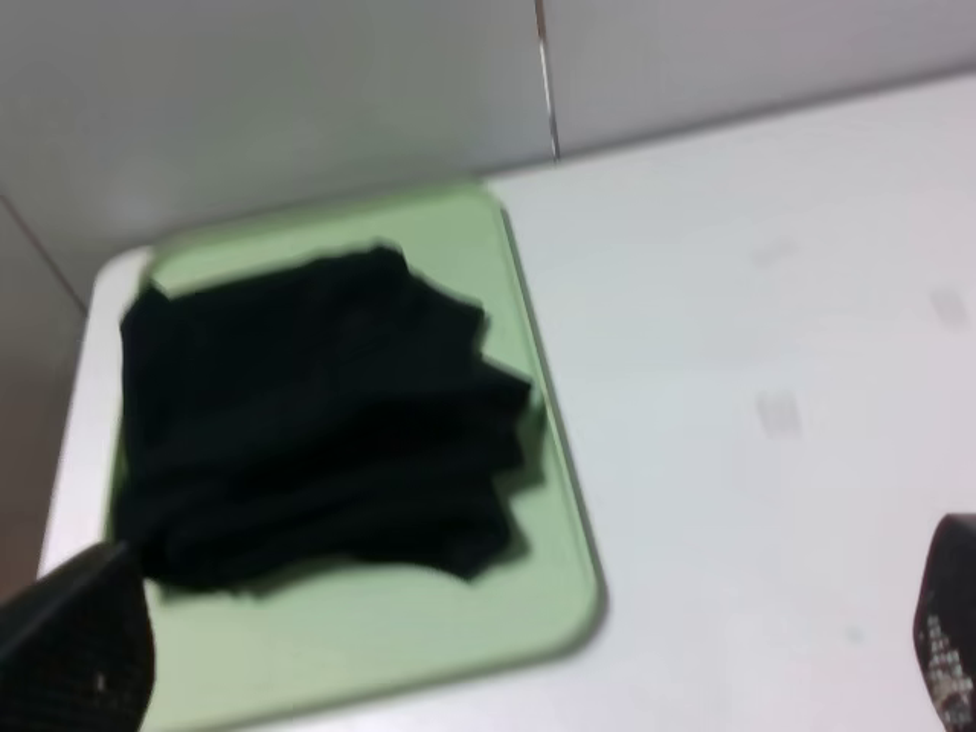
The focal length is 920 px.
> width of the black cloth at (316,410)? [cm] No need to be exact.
22 cm
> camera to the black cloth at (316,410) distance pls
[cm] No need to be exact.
44 cm
